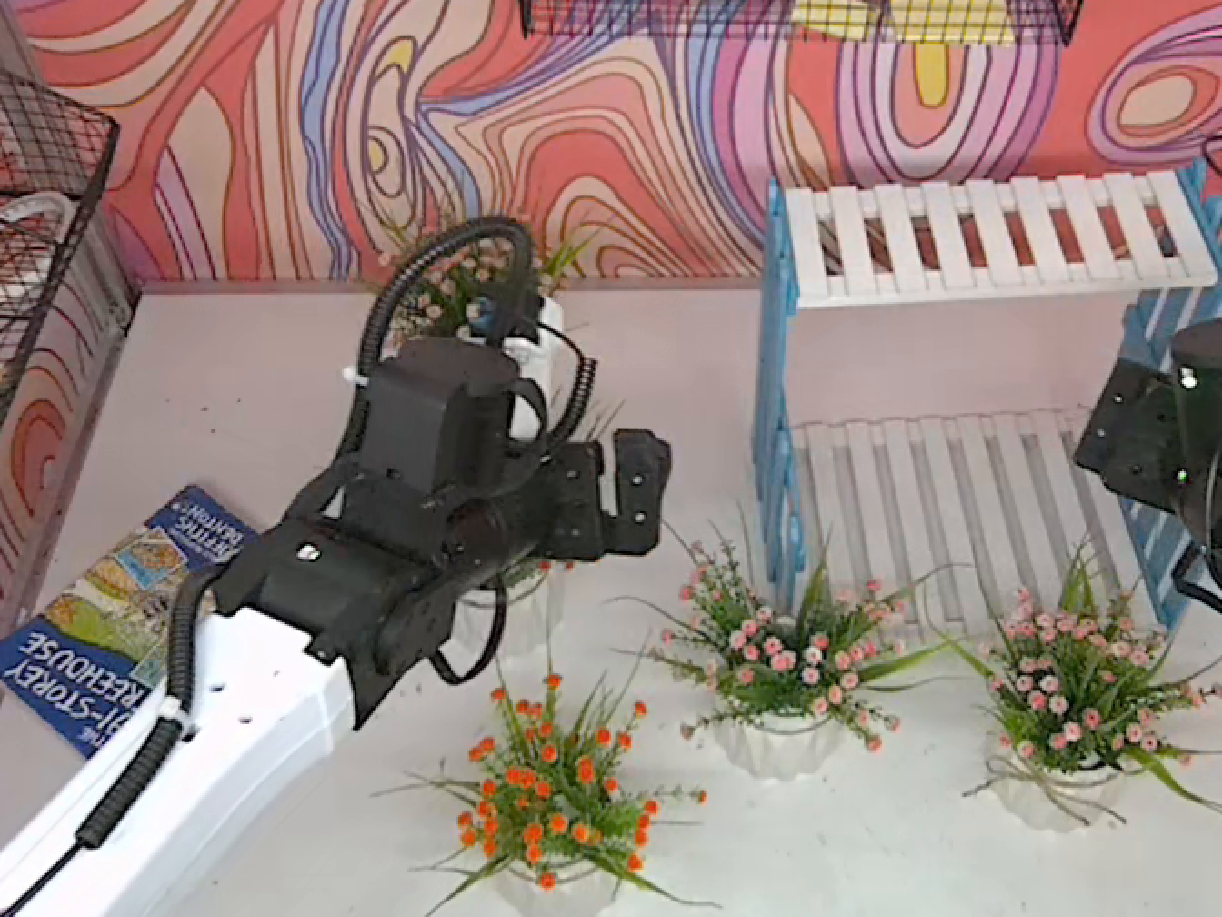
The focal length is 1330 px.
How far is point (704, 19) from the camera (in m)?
1.077
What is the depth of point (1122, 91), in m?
1.126
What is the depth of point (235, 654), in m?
0.524
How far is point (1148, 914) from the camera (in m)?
0.875
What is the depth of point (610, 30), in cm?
107.9
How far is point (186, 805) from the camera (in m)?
0.469
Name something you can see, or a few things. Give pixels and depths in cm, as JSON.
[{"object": "yellow sponge", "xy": [921, 11], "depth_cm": 85.0}, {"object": "clear tape roll", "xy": [10, 242], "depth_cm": 89.1}, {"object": "orange flower pot front", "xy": [542, 819], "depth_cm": 74.9}]
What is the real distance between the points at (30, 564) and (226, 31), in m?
0.460
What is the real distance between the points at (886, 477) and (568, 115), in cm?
40.8
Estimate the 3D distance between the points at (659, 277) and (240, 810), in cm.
82.2
